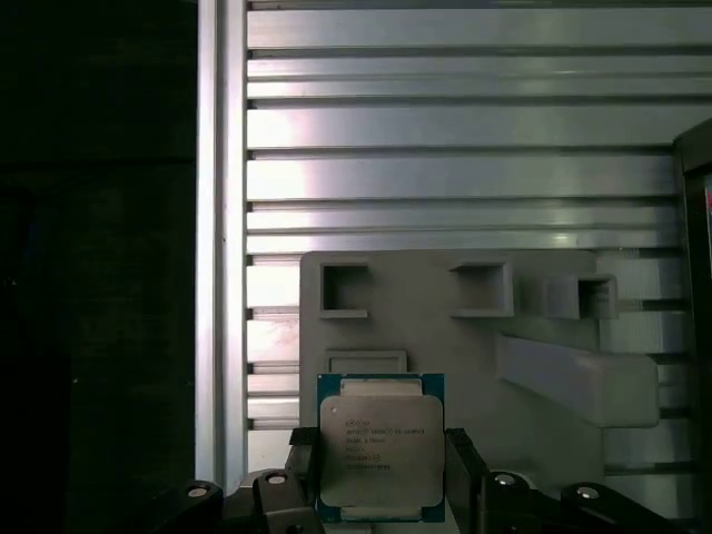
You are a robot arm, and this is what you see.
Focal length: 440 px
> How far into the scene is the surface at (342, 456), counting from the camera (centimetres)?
15.0 cm.
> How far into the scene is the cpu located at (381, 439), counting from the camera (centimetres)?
15.0 cm.
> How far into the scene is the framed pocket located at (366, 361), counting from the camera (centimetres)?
30.6 cm.
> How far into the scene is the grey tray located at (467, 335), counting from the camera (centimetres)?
31.7 cm.
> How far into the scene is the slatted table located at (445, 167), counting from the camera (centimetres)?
33.4 cm.
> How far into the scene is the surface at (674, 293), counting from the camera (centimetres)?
32.8 cm.
